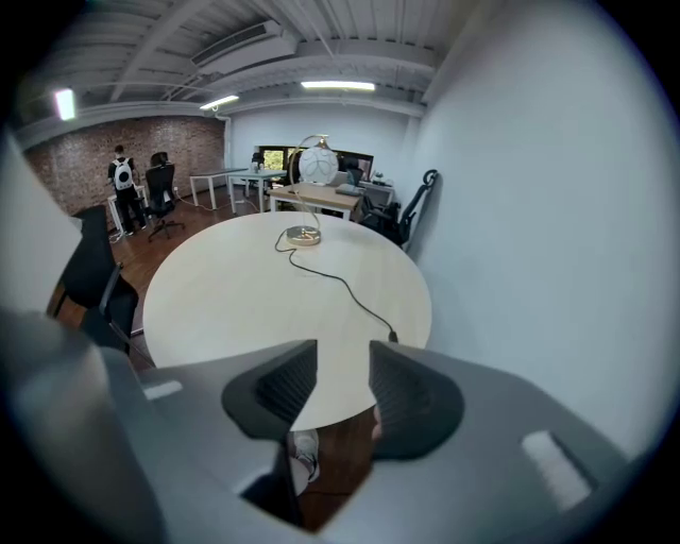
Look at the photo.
Which of the point at 275,190 or the point at 354,140 is the shorter distance from the camera? -> The point at 275,190.
Which one is more distant from the lens: the point at 335,324 or the point at 268,228? -> The point at 268,228.
Identify the one closer to the camera: the point at 387,255 or the point at 430,336. -> The point at 387,255.
Estimate how far from the lens the point at 253,154 is. -> Approximately 366.6 centimeters.
Estimate the true distance between the point at 275,190 and the point at 335,324. -> Approximately 140.7 centimeters.
What distance separates the point at 268,228 from the point at 430,336? -> Approximately 111.9 centimeters.
